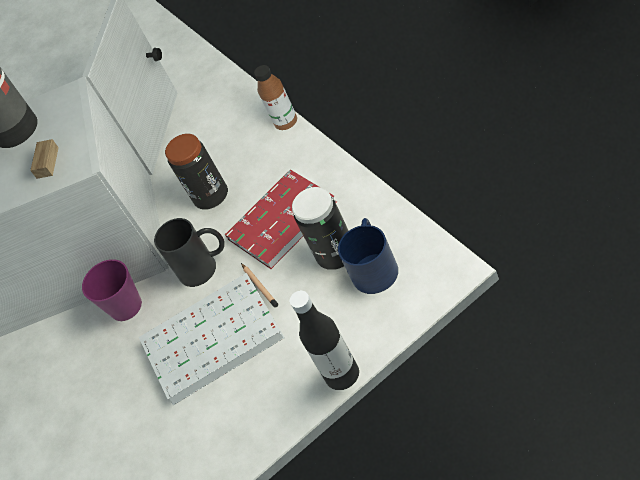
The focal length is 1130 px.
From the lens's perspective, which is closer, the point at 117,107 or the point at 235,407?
the point at 235,407

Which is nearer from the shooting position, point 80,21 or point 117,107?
point 117,107

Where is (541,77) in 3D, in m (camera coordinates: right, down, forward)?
(0.667, -0.489, 3.406)

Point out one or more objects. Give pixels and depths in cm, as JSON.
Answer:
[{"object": "book", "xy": [210, 338], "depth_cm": 196.6}, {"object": "mug", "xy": [365, 250], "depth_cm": 198.1}]

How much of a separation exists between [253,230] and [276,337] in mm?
242

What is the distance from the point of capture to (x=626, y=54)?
3359 mm

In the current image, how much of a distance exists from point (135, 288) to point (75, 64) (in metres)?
0.738

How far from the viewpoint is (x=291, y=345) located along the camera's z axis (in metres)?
1.935

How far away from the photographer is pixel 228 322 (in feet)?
6.478

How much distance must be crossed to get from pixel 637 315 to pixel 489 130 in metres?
0.778

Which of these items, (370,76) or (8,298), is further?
(370,76)

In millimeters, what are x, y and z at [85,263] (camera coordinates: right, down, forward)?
(-426, 43, 2053)

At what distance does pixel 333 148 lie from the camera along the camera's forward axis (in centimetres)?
217.7

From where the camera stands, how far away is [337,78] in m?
3.666

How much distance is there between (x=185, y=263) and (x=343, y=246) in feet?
0.969

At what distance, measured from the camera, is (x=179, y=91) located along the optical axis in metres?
2.408

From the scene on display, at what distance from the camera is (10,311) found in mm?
2101

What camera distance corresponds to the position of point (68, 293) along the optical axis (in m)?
2.102
